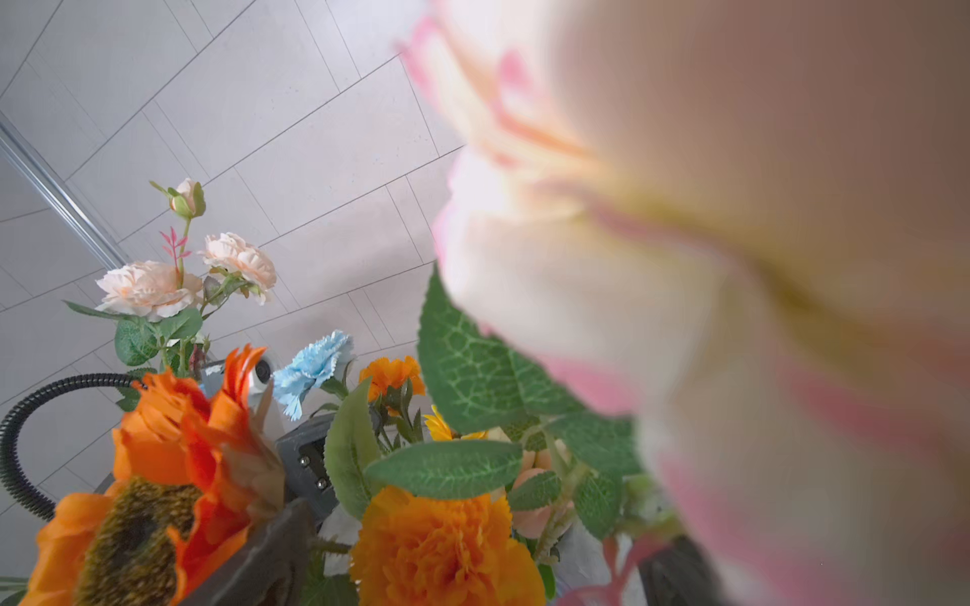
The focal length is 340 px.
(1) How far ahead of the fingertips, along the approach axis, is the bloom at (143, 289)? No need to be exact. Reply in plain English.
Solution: The bloom at (143, 289): 22 centimetres.
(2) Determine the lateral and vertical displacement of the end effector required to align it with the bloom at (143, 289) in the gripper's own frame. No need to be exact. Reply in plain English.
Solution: Go 30 centimetres to the left and 3 centimetres down.
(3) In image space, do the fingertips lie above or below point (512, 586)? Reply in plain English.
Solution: The fingertips appear above point (512, 586) in the image.
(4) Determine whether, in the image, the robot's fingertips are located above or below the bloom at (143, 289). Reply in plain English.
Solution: The robot's fingertips appear below the bloom at (143, 289) in the image.
